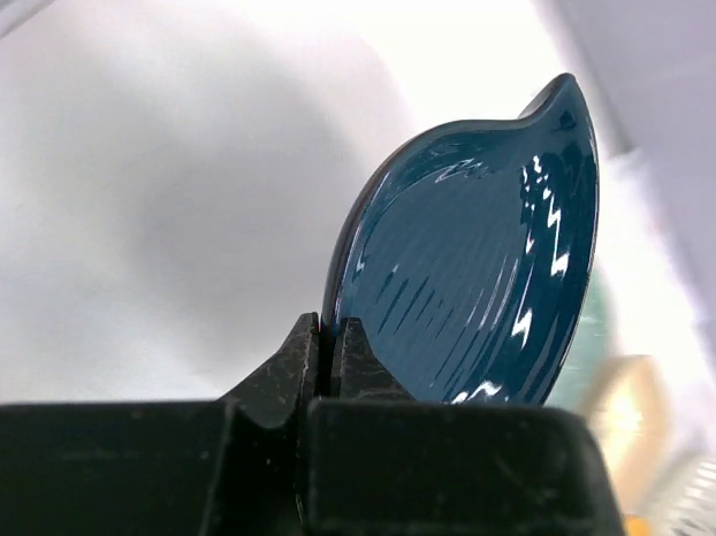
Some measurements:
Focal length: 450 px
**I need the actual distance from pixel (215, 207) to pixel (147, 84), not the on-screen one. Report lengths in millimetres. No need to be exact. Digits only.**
69

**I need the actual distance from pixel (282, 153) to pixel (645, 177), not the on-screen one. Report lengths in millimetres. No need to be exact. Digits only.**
482

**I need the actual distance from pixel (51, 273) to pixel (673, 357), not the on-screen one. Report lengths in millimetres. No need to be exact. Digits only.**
699

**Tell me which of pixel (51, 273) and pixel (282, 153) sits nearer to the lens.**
pixel (51, 273)

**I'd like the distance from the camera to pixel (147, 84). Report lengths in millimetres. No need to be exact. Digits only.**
227

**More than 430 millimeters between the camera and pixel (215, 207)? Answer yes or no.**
No

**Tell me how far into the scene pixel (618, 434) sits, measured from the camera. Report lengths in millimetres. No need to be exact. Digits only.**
510

